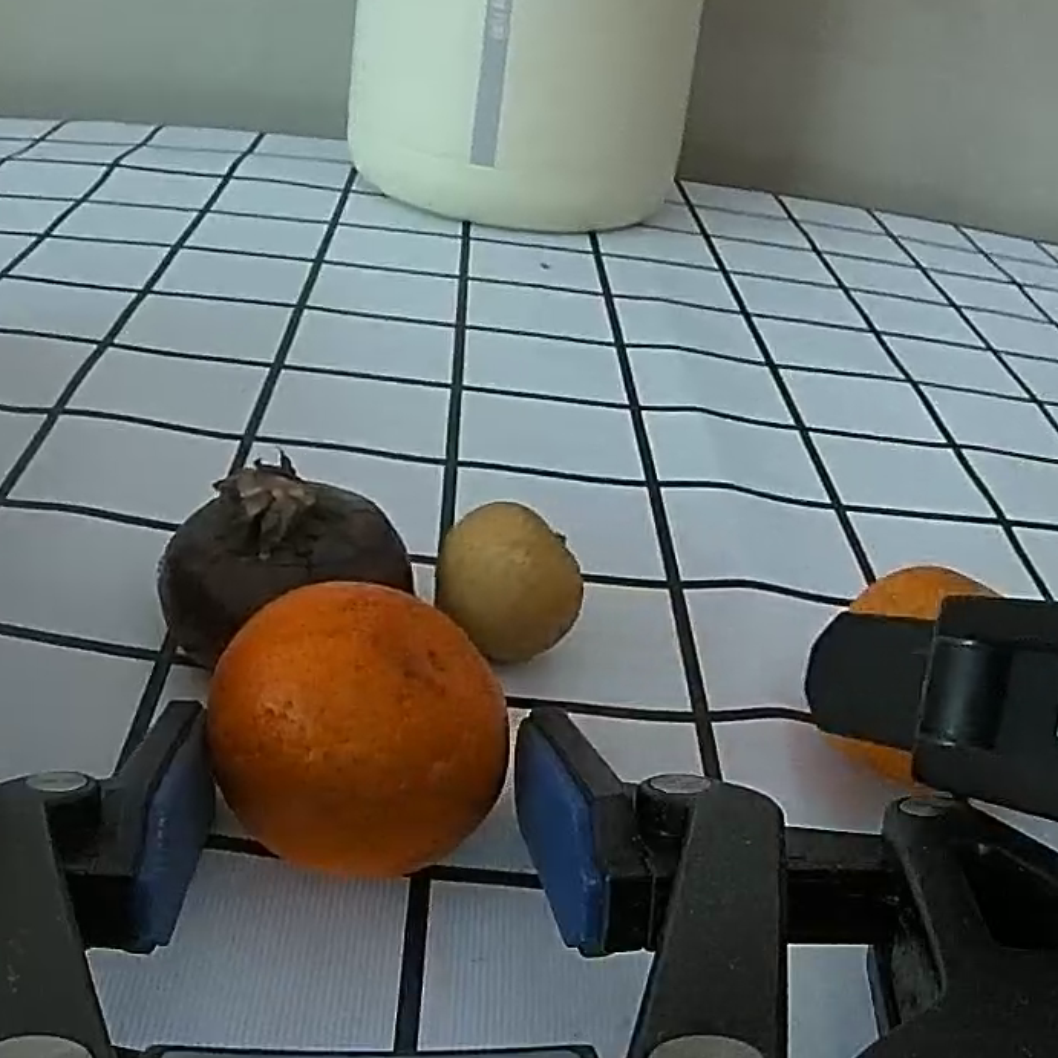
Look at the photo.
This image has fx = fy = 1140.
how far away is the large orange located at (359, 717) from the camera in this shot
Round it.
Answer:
13 cm
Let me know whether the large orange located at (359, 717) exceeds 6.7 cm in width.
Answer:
nope
